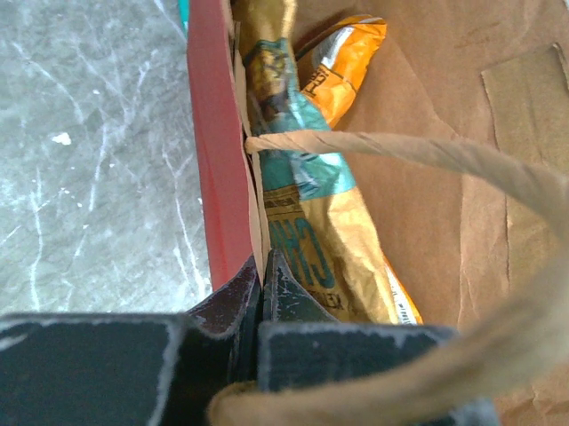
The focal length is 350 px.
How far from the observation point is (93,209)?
325mm

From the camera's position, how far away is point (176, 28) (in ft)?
1.137

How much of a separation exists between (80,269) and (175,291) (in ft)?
0.293

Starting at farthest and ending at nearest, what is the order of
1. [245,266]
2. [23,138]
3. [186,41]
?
[186,41] → [23,138] → [245,266]

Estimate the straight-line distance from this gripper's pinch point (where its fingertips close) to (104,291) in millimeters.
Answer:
254

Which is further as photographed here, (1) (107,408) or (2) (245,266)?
(2) (245,266)

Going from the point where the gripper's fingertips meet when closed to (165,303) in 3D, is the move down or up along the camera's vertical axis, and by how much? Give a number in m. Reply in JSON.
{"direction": "down", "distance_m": 0.069}

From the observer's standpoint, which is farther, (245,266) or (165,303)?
(165,303)

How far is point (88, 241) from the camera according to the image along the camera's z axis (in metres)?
0.324

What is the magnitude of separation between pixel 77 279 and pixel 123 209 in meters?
0.076

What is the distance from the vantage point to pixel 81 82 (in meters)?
0.320

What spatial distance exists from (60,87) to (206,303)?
1.065 ft

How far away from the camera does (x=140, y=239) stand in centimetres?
33.9

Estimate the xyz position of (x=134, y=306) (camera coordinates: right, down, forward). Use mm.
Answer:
(-145, 89, 337)

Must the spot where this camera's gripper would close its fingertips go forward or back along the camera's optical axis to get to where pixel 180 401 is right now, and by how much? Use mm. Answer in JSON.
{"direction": "back", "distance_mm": 110}

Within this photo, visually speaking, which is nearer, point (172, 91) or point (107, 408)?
point (107, 408)

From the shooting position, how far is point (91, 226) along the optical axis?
32.5 cm

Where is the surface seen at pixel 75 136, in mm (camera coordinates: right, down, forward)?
(-193, -73, 319)

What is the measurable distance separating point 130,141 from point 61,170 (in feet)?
0.216

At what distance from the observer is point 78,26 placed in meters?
0.319

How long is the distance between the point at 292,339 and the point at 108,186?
1.122ft

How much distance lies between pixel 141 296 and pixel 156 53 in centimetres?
24.0

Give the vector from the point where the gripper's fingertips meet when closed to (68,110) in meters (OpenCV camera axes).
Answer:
(-0.199, -0.116, 0.168)

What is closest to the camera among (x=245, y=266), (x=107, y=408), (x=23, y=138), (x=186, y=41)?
(x=107, y=408)

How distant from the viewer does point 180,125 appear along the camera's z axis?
1.145ft

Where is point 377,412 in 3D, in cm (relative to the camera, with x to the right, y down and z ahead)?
(0.8, 1.7, 3.0)

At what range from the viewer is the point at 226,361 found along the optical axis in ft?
0.165
